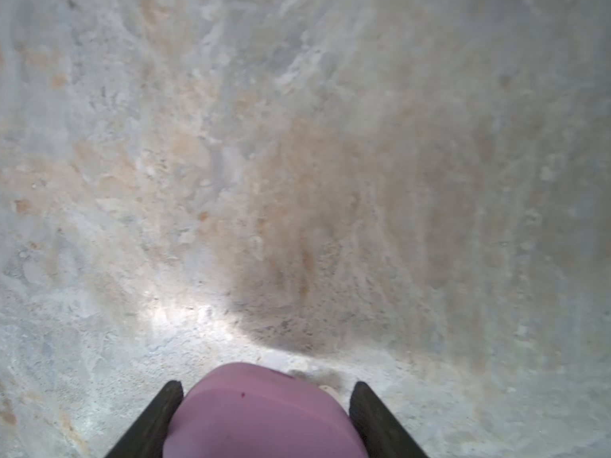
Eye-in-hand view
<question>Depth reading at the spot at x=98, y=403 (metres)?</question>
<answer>0.130 meters</answer>
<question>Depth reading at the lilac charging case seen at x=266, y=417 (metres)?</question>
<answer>0.068 meters</answer>
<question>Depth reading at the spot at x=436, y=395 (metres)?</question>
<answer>0.132 meters</answer>
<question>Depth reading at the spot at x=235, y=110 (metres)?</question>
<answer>0.110 meters</answer>
